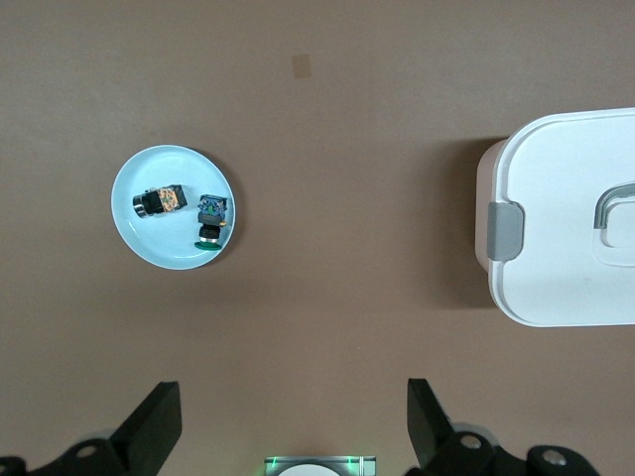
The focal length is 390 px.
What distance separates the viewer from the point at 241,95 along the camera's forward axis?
1.754 feet

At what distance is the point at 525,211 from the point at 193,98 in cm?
45.0

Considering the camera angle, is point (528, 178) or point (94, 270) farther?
point (94, 270)

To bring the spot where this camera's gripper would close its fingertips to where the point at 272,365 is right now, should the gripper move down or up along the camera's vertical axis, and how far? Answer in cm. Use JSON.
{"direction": "down", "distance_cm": 14.0}

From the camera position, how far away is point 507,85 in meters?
0.517

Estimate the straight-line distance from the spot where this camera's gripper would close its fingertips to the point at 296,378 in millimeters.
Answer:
500

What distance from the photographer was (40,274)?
61.2 cm

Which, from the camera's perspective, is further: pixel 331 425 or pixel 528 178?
pixel 331 425

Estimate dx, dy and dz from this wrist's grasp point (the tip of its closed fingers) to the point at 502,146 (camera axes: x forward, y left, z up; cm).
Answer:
(24.1, -20.3, 16.4)

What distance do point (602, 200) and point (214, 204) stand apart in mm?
470

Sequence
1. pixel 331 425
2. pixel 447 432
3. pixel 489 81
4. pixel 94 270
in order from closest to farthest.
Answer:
pixel 447 432
pixel 489 81
pixel 94 270
pixel 331 425

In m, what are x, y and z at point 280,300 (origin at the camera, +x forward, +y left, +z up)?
(0.605, 0.063, -0.092)

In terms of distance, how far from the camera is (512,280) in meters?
0.423

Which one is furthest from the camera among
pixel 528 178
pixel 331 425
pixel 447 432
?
pixel 331 425

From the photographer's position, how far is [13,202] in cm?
58.6

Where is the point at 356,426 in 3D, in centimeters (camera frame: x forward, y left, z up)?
(65.3, -6.1, -31.5)

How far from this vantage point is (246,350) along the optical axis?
2.061ft

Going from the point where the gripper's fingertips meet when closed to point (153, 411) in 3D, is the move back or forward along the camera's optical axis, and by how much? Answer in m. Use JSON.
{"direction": "back", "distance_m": 0.038}

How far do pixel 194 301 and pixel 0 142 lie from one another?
369 mm

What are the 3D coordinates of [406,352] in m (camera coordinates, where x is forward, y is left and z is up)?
(0.616, -0.137, -0.177)

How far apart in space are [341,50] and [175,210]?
330mm

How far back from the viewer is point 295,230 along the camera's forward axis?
1.893 ft

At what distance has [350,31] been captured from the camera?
0.509 meters

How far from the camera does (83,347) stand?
0.641 m

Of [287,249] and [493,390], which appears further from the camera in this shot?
[493,390]

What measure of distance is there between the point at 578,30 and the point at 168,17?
544mm

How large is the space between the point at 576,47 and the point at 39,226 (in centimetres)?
81.6
